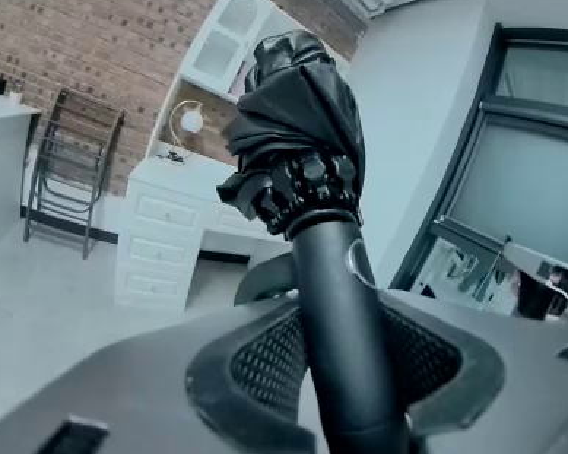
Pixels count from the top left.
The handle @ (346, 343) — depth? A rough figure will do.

~4 in

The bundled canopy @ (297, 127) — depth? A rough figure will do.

~4 in

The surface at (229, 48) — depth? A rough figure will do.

~41 in

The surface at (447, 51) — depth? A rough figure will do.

~31 in

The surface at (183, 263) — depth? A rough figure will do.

~48 in

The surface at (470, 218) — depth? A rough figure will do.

~38 in

